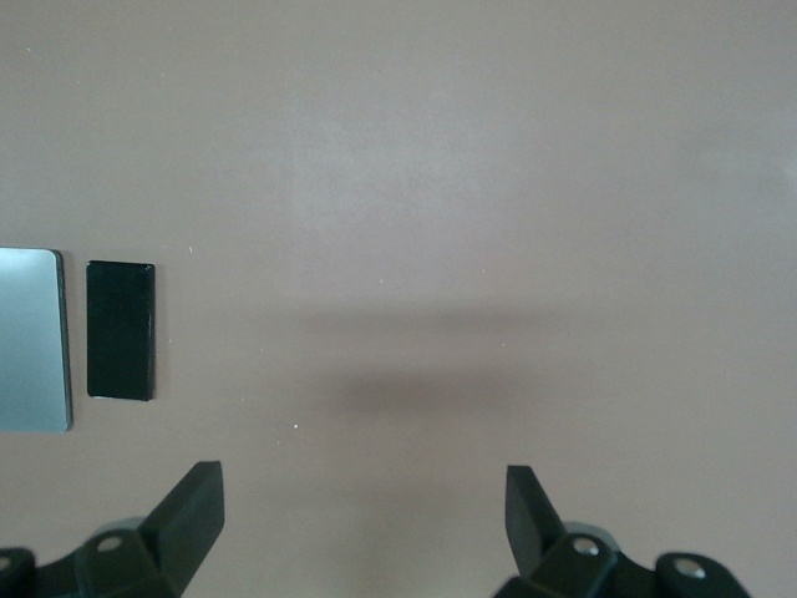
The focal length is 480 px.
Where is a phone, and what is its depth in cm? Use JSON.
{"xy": [121, 329], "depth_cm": 53.8}
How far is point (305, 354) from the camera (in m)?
0.551
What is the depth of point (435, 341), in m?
0.550
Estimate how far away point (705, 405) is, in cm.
56.3
